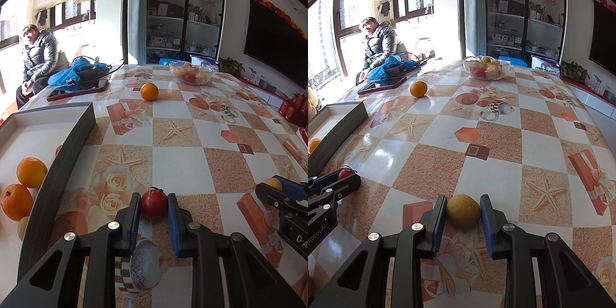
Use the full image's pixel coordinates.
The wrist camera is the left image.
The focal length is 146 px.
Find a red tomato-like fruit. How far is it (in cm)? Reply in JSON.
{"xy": [154, 205], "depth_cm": 10.5}
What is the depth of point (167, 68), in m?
0.46
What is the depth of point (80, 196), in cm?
12.5
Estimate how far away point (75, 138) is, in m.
0.14
